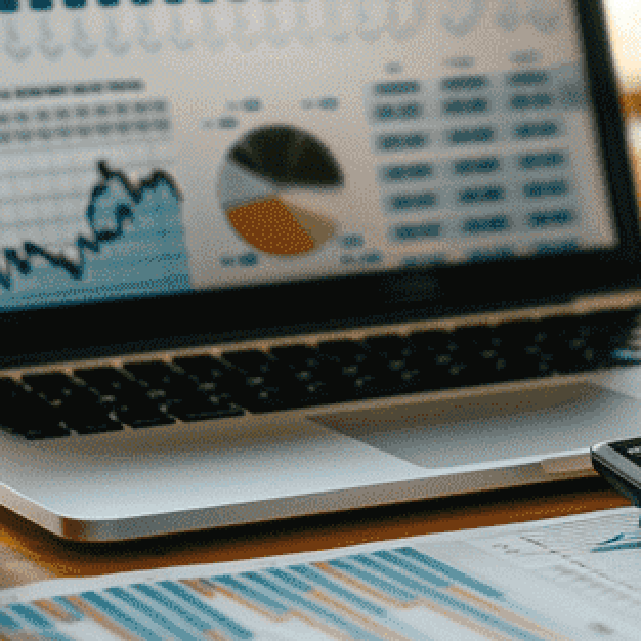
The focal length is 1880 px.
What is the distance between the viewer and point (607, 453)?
693mm

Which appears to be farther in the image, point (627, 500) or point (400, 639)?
point (627, 500)

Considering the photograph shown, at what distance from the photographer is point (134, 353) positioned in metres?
0.90

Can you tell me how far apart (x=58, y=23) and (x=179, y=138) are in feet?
0.27

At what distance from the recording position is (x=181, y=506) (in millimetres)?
672

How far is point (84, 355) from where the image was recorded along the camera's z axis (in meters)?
0.89

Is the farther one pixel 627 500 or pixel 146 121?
pixel 146 121

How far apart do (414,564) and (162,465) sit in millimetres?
127

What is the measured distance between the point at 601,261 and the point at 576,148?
6 cm

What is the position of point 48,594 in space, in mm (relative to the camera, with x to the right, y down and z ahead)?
(-86, 86, 609)

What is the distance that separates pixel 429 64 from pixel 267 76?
3.7 inches

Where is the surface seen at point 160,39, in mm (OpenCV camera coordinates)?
(-80, -140, 935)

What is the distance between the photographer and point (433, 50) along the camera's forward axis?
994 mm

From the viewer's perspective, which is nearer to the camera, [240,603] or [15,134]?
[240,603]

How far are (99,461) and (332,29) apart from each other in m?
0.33

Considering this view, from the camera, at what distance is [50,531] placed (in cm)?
67

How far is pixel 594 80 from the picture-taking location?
3.37 feet

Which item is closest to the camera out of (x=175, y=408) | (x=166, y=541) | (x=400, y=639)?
(x=400, y=639)

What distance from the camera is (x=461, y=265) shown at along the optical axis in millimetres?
979

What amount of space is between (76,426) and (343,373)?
0.45 ft

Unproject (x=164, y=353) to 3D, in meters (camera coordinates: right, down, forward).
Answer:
(-0.07, 0.02, 0.91)

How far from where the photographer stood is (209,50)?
0.95m

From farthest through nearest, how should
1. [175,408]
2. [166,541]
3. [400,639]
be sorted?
[175,408] > [166,541] > [400,639]
